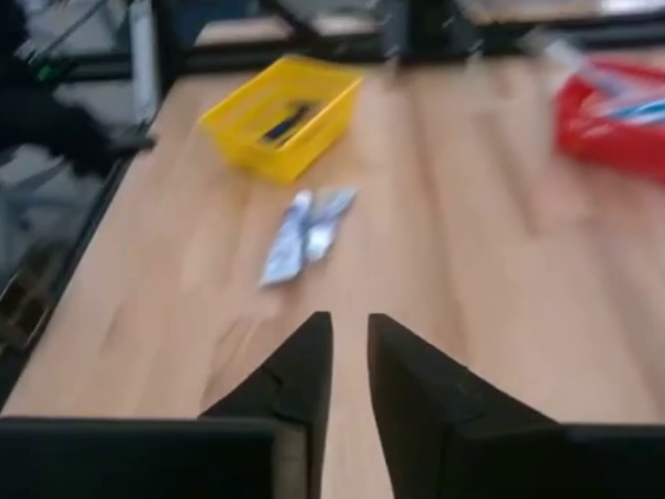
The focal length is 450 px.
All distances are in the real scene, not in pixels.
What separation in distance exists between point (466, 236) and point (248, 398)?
36.0 centimetres

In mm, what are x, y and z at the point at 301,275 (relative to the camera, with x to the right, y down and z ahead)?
(-27, 22, 379)

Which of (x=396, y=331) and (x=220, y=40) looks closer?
(x=396, y=331)

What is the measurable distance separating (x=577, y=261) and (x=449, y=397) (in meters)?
0.356

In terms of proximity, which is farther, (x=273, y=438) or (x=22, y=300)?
(x=22, y=300)

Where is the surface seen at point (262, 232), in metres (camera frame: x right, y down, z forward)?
(-0.066, -0.016, 0.417)

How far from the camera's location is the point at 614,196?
1.376ft

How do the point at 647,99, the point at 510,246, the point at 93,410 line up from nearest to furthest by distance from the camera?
the point at 93,410 < the point at 510,246 < the point at 647,99

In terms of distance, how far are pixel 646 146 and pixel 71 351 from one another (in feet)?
1.694

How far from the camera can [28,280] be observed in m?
0.344

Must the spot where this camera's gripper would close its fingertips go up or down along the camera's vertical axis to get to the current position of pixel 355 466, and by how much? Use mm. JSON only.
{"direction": "down", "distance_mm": 114}

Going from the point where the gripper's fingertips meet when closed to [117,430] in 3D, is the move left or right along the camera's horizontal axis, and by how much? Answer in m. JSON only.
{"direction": "left", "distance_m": 0.023}

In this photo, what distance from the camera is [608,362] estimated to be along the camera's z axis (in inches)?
12.25

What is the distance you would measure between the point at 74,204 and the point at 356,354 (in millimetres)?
1603

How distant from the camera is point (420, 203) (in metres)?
0.429

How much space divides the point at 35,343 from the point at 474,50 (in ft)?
1.943

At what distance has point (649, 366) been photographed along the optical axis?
30.8 centimetres

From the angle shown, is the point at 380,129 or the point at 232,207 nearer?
the point at 232,207

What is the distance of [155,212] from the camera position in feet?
1.460

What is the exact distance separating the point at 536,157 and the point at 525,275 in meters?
0.160

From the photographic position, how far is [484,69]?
0.590 m

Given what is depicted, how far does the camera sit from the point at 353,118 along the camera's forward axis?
0.535 meters

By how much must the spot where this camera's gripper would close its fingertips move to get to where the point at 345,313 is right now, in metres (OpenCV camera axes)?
(0.004, 0.031, 0.241)

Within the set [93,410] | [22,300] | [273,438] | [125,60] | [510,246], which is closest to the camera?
[273,438]

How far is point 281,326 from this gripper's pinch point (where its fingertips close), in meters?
0.245

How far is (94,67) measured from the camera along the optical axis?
64.3 centimetres

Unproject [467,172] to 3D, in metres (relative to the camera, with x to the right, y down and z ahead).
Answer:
(0.135, -0.077, 0.456)
